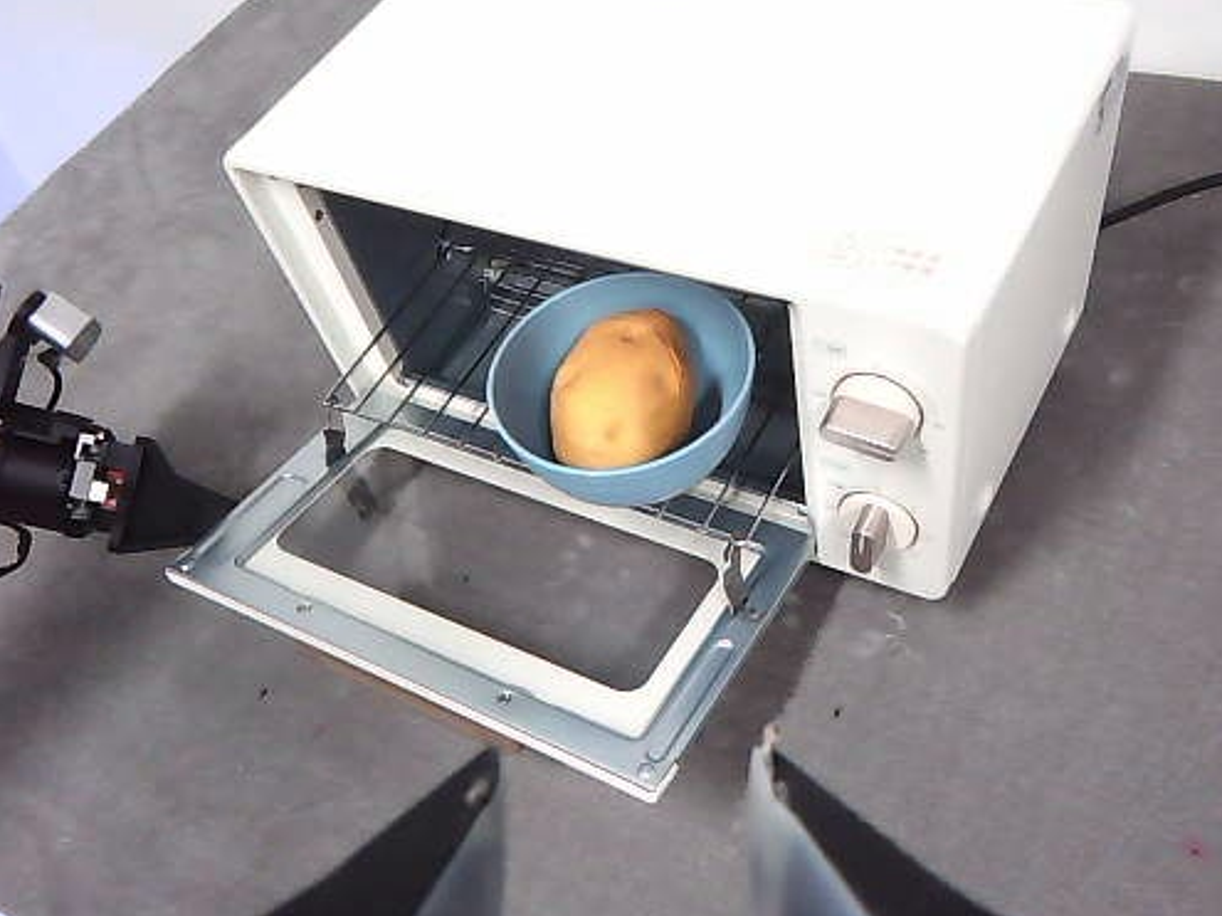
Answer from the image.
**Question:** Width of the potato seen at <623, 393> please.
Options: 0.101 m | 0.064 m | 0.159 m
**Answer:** 0.064 m

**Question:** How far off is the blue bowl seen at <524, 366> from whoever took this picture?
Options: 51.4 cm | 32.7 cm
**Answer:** 51.4 cm

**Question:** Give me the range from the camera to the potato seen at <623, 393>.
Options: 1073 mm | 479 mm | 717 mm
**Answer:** 479 mm

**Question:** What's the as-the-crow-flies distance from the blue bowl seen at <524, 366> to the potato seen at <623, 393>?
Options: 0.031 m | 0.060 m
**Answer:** 0.060 m

